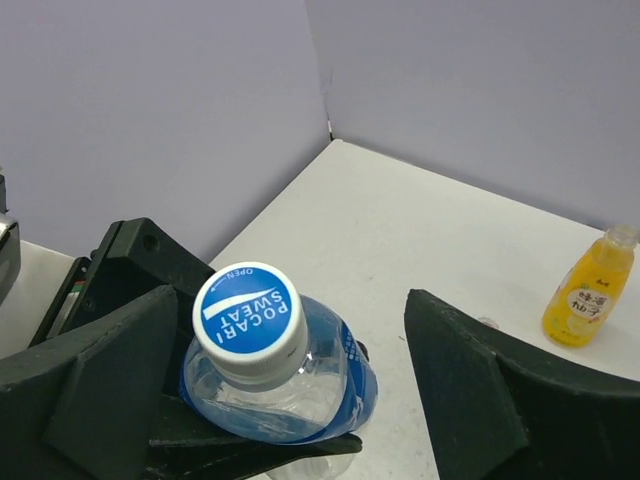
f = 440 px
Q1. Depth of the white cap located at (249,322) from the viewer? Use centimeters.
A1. ~11.3 centimeters.

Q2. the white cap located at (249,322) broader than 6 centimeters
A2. No.

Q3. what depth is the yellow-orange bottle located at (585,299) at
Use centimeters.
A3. ~53.4 centimeters.

